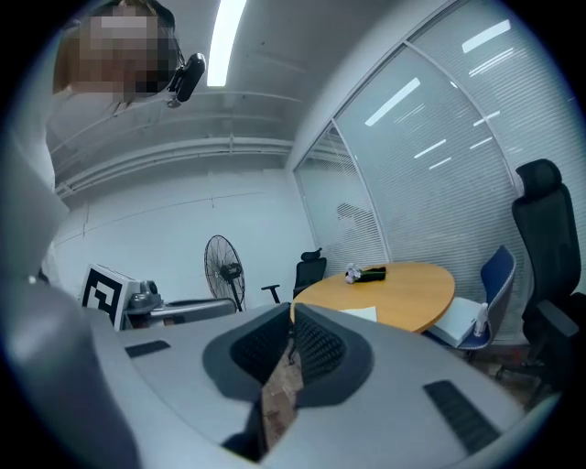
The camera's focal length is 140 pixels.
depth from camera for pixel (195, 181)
Depth: 1.885 metres.

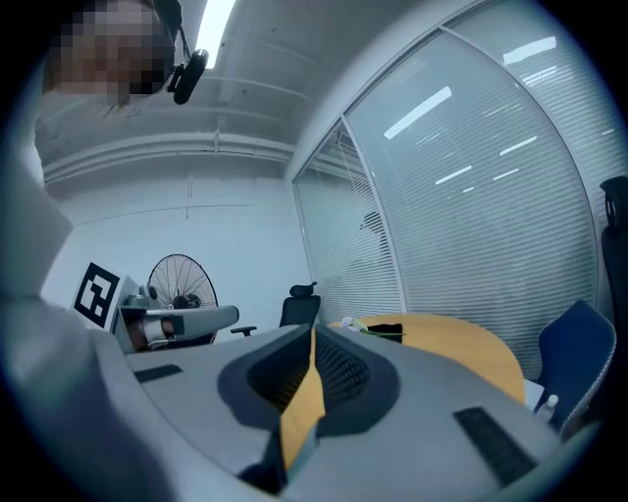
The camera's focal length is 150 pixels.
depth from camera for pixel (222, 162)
Depth: 1.805 metres.

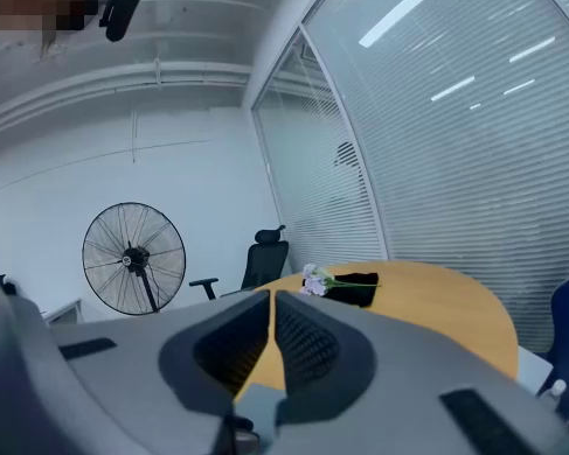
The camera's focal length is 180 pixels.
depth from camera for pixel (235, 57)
Depth: 1.657 metres.

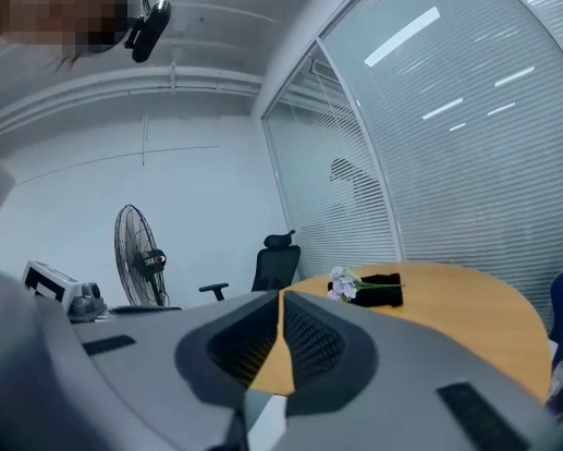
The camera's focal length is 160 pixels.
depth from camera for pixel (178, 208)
Depth: 1.475 metres.

